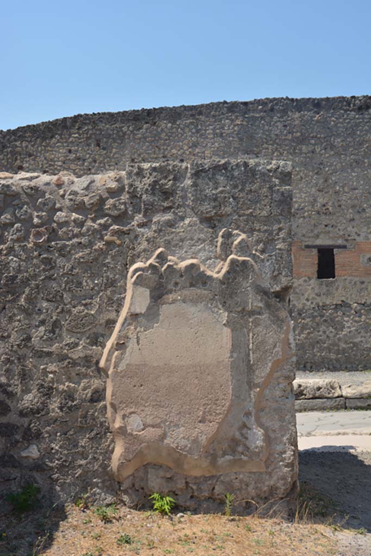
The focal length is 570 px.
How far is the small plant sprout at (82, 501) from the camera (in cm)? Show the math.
Endpoints: (81, 493), (81, 510)
Physical size: about 9.8 cm
Apparent size = 510 - 493 = 17 px
Depth = focal length * physical size / apparent size = 570 * 9.8 / 17 = 328.6 cm
